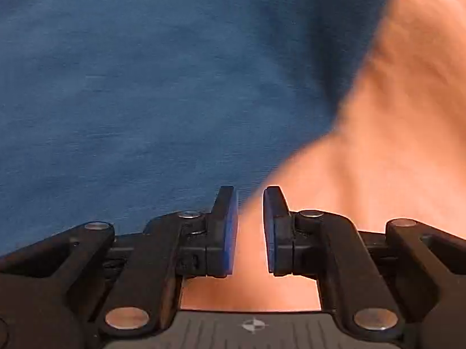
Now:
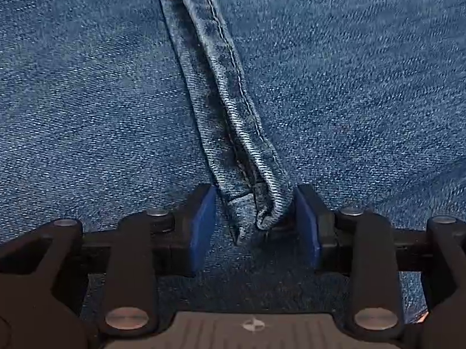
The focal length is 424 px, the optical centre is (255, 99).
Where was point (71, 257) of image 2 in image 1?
on the gripper
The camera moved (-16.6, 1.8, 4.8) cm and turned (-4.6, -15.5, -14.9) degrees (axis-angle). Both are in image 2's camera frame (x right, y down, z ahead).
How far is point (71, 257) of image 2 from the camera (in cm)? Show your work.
Match in image 1: it moves with the camera, so can't triangulate
Depth ~ 8.3 cm
